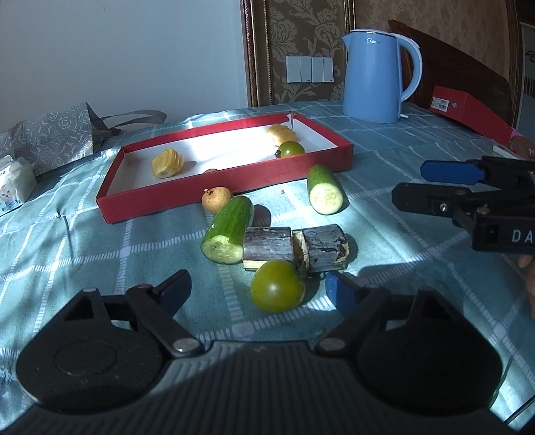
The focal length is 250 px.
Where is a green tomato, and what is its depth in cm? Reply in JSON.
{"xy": [277, 289], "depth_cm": 13.2}
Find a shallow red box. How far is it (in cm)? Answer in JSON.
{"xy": [459, 106], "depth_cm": 49.8}
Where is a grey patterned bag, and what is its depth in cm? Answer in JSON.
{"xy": [54, 139], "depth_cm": 38.2}
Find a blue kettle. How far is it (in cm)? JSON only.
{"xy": [374, 94], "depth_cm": 49.0}
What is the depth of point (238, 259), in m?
0.186
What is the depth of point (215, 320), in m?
0.152
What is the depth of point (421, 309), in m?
0.069
